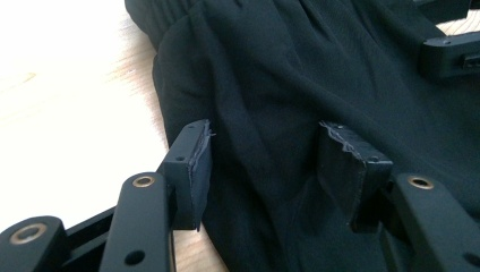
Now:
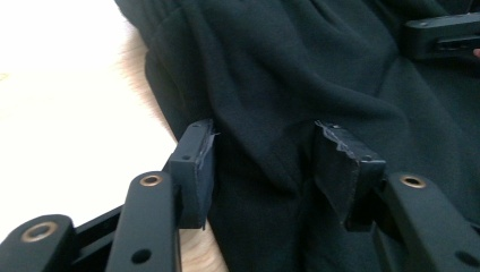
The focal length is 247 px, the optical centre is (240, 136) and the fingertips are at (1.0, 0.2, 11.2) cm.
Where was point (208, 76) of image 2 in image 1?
[212, 79]
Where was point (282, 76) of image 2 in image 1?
[282, 78]
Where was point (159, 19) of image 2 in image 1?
[167, 26]
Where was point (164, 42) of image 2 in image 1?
[172, 47]
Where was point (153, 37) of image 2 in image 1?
[161, 42]
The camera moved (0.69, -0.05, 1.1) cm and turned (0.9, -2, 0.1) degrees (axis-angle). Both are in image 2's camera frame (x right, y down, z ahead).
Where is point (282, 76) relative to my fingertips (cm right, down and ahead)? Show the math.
In image 1: (282, 78)
Lens distortion: small
Corrected for the turn = (282, 78) rotated by (-0.9, 2, -0.1) degrees = (291, 82)
Shift in x = 291 - 282 = 9 px, too small to triangulate
Depth by eye ~ 10.7 cm
Right of the camera = (x - centre x) * depth / focal length = (282 - 240) * 10.7 / 247 = 1.8 cm
Down from the camera = (y - centre y) * depth / focal length = (76 - 136) * 10.7 / 247 = -2.6 cm
Offset = (right, down, depth) - fingertips = (1.8, -2.6, 10.7) - (1.0, 0.2, 11.2) = (0.8, -2.8, -0.5) cm
Between the fingers? no
